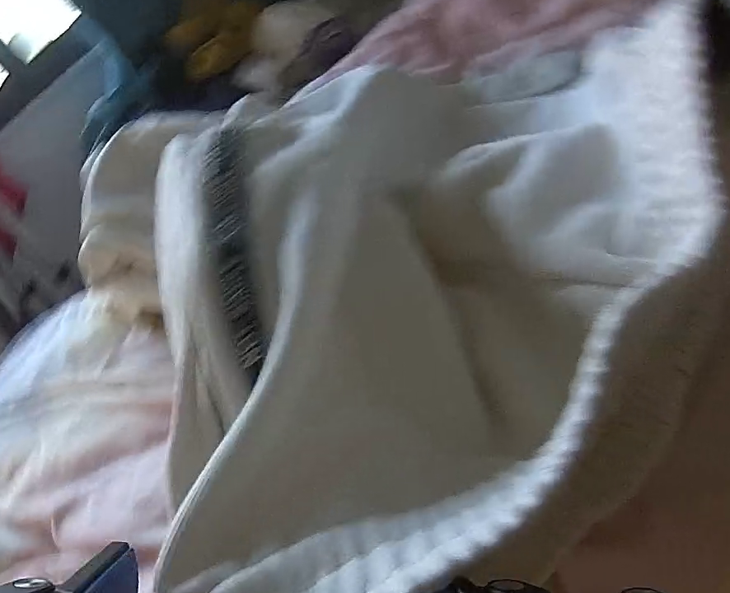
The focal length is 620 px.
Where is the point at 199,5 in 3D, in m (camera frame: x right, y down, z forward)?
(-0.357, -0.701, 1.286)

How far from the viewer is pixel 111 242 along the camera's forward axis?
0.502 meters

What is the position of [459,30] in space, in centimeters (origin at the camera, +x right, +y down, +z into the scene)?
(10.7, -28.5, 60.5)

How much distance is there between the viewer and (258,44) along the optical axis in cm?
120.4

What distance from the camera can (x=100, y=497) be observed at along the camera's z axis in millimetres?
350

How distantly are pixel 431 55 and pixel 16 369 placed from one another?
0.518m

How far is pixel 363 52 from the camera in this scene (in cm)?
63.6

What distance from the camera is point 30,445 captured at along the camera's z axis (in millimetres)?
408

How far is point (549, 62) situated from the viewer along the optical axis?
0.461m

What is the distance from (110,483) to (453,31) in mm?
549

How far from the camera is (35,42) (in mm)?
1533

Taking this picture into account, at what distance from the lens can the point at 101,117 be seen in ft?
4.545

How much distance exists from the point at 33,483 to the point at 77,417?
61mm

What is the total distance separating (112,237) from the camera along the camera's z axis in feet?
1.649

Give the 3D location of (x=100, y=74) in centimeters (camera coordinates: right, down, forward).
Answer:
(-70.6, -65.0, 151.8)

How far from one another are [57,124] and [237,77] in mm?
657
